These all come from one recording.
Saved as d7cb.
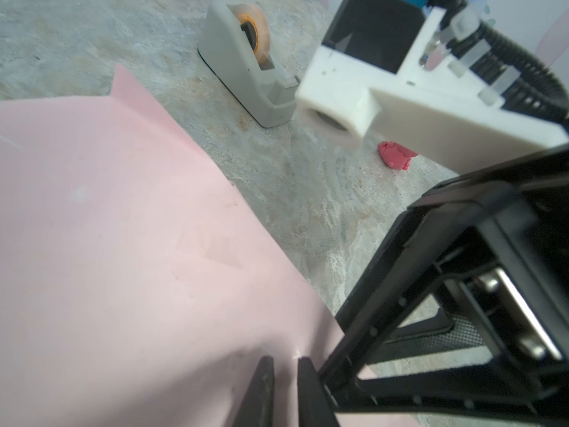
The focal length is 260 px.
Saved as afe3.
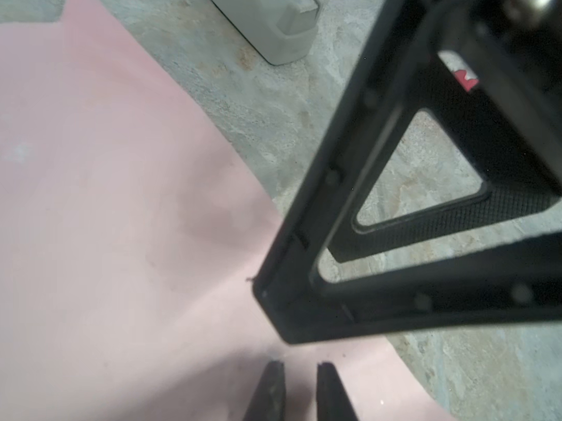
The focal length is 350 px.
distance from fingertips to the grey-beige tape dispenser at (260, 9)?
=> 233 mm
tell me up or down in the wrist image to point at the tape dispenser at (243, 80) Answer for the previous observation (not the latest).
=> Up
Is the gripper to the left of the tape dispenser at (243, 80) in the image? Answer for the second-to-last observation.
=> No
